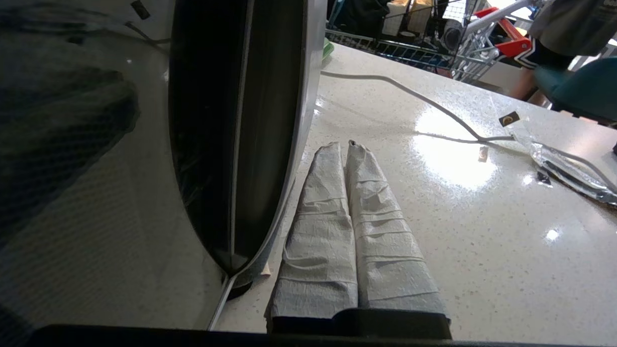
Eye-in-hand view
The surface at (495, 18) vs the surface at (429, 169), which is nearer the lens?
The surface at (429, 169).
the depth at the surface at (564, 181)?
Around 46.6 cm.
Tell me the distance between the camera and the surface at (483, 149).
Around 48.6 cm.
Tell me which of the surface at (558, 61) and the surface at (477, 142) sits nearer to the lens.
The surface at (477, 142).
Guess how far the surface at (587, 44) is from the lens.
Around 159.7 cm.
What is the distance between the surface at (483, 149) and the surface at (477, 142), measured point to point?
Around 1.6 cm.
